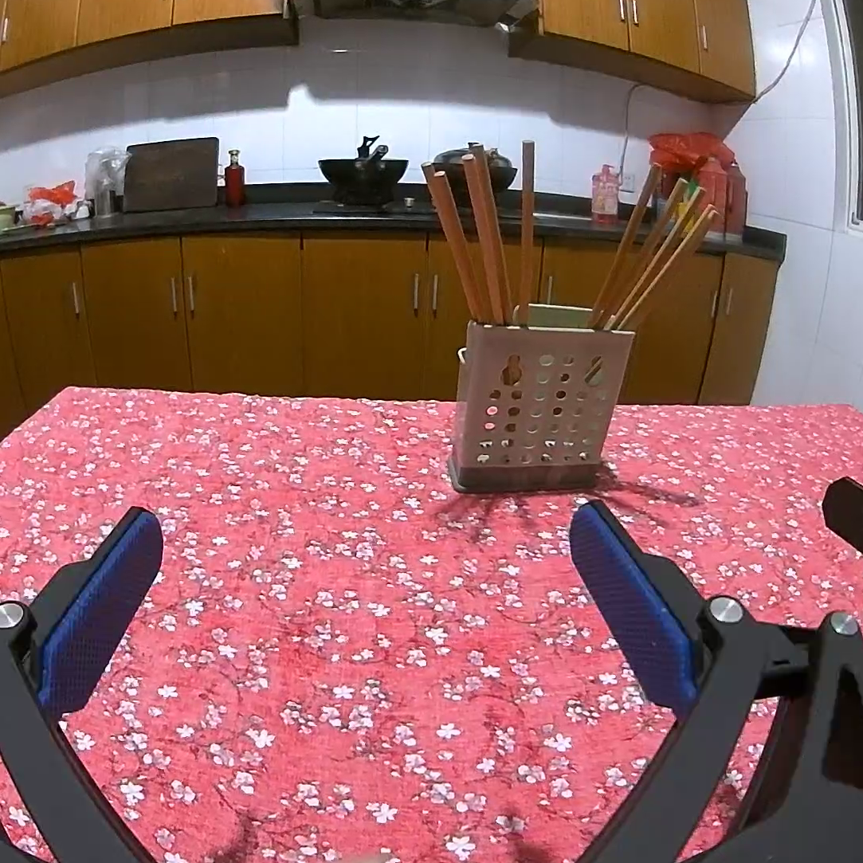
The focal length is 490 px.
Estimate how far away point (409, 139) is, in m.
1.83
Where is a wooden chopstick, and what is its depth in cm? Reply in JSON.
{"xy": [441, 193], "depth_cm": 28.1}
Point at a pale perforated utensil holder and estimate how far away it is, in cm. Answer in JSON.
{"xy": [538, 390], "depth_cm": 35.1}
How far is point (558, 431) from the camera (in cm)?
36.6
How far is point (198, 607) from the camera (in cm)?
25.8
